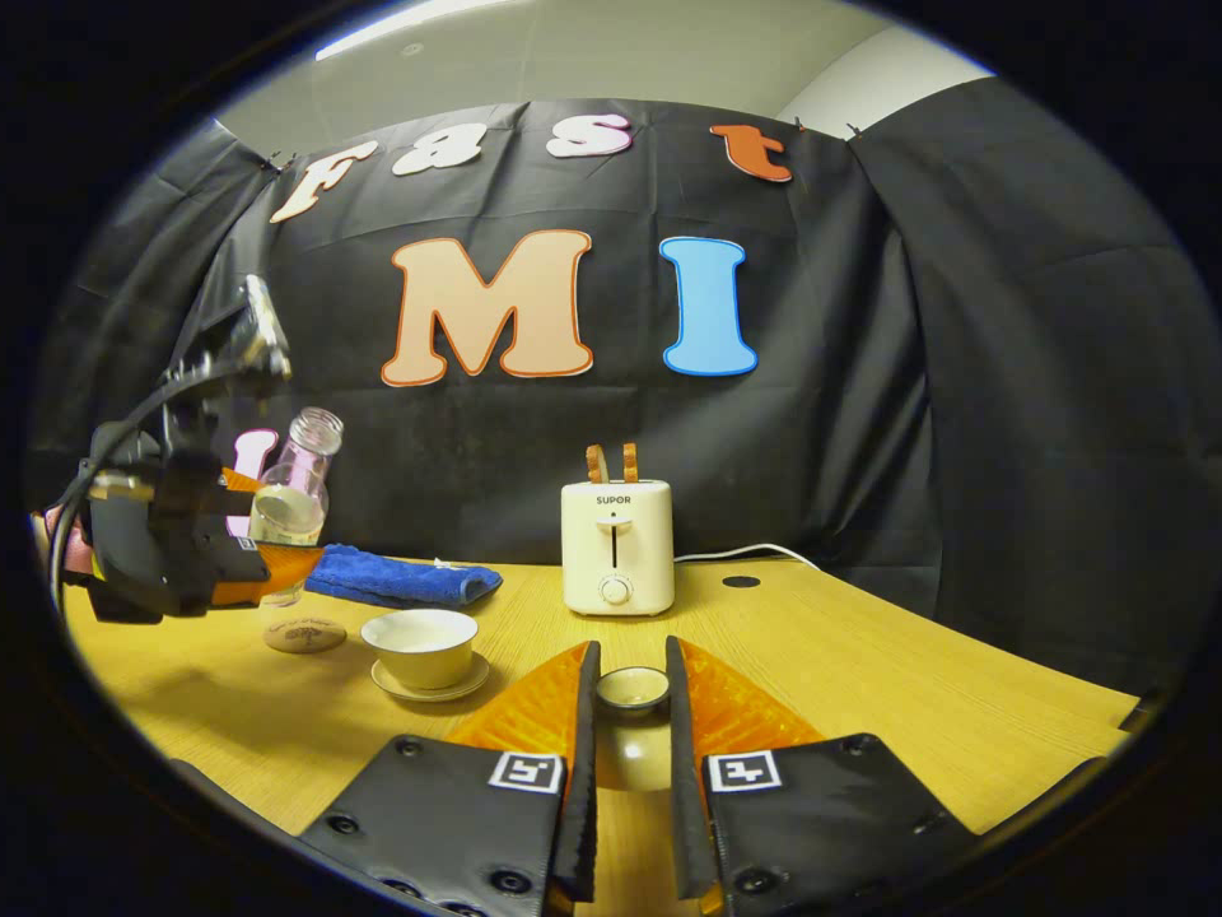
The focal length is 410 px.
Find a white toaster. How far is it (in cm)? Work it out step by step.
Position in the image: (612, 513)
Edge pixels: (561, 550), (672, 547)
Size in the image = √((672 − 561)² + (550 − 547)²) = 111 px
Actual size ≈ 12.6 cm
Depth = focal length × actual size / size in the image = 410 × 12.6 / 111 = 46.5 cm
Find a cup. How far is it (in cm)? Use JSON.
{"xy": [419, 638], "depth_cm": 25.5}
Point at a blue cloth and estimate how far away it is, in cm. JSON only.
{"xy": [363, 577], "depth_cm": 42.7}
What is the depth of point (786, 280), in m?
0.701
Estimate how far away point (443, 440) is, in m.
0.669
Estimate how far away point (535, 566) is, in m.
0.721
